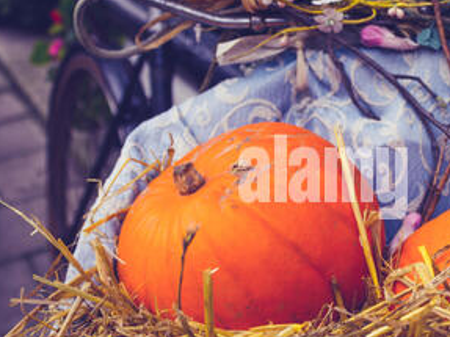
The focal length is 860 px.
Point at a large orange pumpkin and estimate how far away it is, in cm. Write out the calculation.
Position in the image: (246, 229)
Edge pixels: (118, 254), (375, 207)
Size in the image = sqrt((375 - 118)^2 + (254 - 207)^2) = 261 px
Physical size: about 25.6 cm
Depth = focal length * physical size / size in the image = 860 * 25.6 / 261 = 84.4 cm
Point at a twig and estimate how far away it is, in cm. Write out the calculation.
Position in the image: (350, 83)
Edge pixels: (326, 41), (375, 119)
Size in the image = sqrt((375 - 326)^2 + (119 - 41)^2) = 92 px
Physical size: about 10.8 cm
Depth = focal length * physical size / size in the image = 860 * 10.8 / 92 = 101.0 cm
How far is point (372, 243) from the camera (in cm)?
87.1
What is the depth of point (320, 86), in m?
1.034
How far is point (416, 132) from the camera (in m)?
0.978
